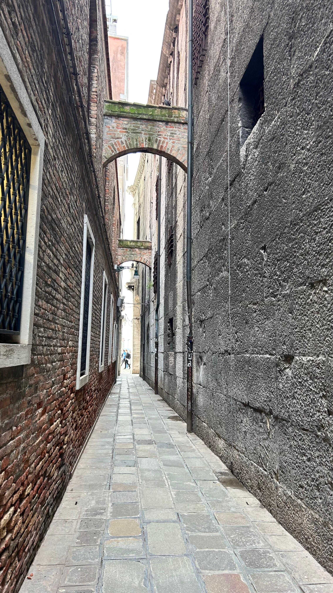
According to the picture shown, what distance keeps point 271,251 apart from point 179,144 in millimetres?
5388

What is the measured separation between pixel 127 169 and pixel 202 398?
3022 cm

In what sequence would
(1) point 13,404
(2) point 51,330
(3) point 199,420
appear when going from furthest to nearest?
(3) point 199,420 > (2) point 51,330 > (1) point 13,404

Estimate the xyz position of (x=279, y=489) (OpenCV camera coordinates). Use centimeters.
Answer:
(79, 135, 269)

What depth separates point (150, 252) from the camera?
16.2 meters

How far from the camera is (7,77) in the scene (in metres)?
1.52

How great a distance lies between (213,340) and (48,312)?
2651 millimetres

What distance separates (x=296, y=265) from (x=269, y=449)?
140 cm

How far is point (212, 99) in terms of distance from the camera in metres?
5.07

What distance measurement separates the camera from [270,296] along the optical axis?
2.96m

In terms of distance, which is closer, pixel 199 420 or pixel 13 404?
pixel 13 404

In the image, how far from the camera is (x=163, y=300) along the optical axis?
10617 mm

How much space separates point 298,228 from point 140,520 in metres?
2.26

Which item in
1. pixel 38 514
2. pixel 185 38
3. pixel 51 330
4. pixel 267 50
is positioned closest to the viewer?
pixel 38 514

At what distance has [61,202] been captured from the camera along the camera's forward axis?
2.88 meters

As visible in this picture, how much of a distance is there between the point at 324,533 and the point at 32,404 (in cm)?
174

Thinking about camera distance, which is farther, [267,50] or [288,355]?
[267,50]

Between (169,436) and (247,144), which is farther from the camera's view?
(169,436)

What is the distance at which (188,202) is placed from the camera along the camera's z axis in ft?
20.3

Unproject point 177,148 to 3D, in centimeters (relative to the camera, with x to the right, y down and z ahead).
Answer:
(21, -292, 756)

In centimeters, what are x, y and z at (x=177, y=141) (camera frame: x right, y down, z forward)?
(21, -307, 761)

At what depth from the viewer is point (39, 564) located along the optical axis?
2072 millimetres

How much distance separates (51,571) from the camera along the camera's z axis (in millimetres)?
2006
